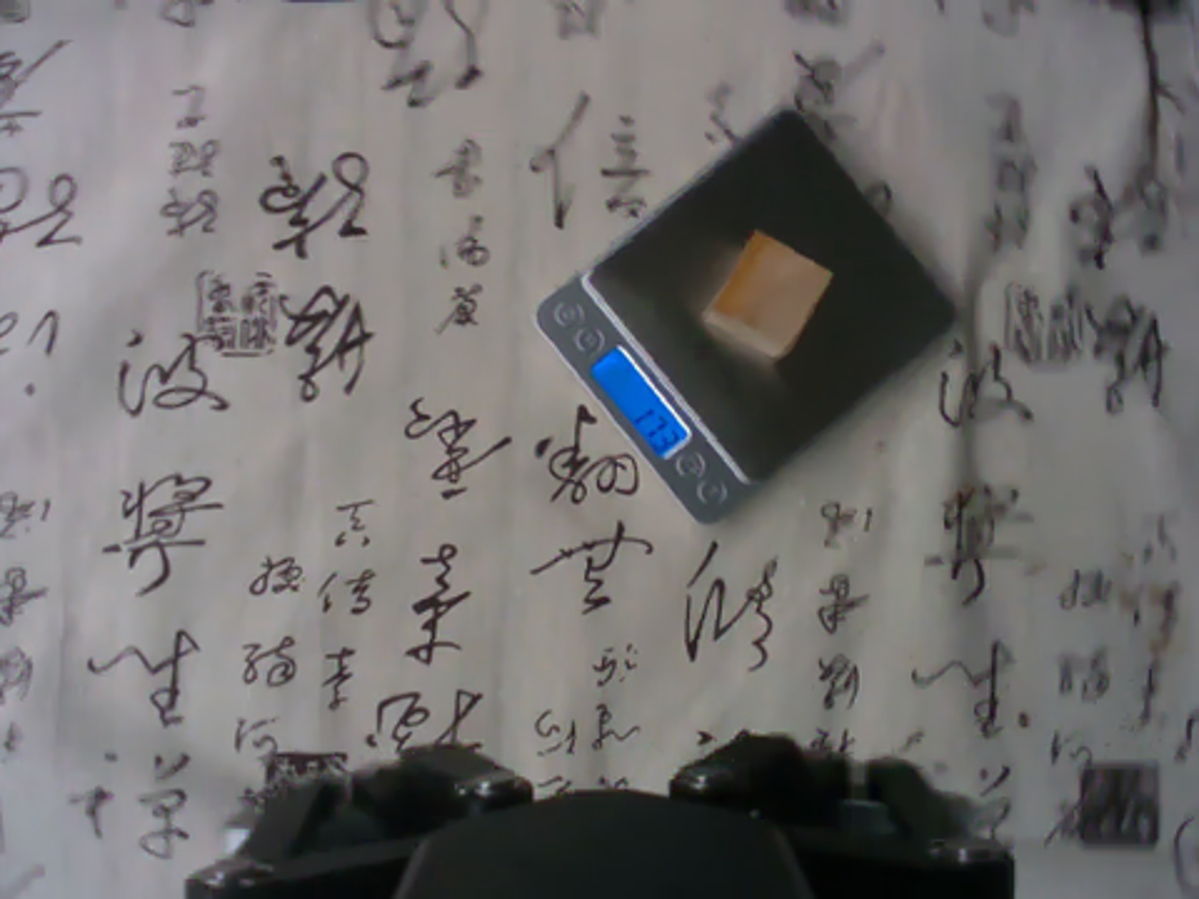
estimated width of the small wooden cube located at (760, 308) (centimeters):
3
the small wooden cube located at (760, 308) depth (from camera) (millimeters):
386
